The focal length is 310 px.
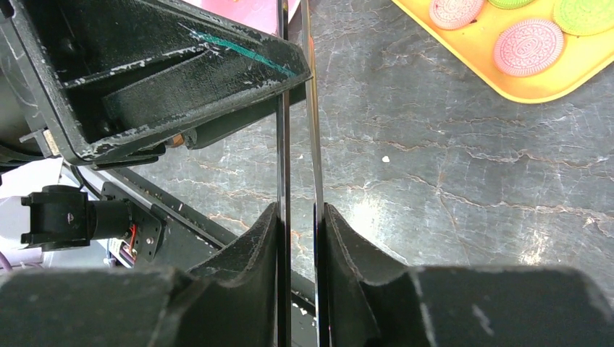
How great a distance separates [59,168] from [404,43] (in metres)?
0.681

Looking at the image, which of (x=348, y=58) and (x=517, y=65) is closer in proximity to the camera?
(x=517, y=65)

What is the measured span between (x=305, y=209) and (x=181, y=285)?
0.316 metres

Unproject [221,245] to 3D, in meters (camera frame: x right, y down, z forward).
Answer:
(-0.114, 0.096, 0.419)

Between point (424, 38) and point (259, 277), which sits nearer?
point (259, 277)

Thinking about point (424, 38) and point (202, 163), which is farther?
point (202, 163)

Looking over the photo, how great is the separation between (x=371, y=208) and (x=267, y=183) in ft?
0.444

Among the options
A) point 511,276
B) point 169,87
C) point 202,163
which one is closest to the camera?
point 511,276

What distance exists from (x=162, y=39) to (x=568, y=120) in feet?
0.908

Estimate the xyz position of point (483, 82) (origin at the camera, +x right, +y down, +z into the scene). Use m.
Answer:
(0.151, -0.079, 0.264)

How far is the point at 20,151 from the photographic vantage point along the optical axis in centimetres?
14.4

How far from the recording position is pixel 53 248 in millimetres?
411

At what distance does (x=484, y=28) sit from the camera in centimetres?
26.3

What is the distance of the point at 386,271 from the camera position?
7.2 cm

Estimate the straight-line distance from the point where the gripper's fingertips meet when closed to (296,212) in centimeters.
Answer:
20.9

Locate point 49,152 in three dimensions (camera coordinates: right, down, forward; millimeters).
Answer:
(-91, -8, 109)

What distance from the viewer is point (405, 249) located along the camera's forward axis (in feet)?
0.949

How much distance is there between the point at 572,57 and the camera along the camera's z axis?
9.04 inches

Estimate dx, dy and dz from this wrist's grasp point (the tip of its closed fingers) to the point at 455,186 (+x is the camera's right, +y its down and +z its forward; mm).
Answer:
(132, -7, 121)

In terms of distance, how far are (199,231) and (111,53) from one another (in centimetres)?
36.7

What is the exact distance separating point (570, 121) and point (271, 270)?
0.852 ft

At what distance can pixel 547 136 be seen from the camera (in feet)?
0.782

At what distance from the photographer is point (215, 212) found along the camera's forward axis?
427 millimetres

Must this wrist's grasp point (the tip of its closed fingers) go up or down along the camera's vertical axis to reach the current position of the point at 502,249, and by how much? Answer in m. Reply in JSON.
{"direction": "down", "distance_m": 0.043}

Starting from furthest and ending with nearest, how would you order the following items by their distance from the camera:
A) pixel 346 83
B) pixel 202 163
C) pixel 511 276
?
1. pixel 202 163
2. pixel 346 83
3. pixel 511 276

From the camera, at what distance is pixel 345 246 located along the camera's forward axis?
9.3cm

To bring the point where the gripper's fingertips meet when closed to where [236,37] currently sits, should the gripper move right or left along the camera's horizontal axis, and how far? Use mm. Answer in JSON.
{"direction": "left", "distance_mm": 22}
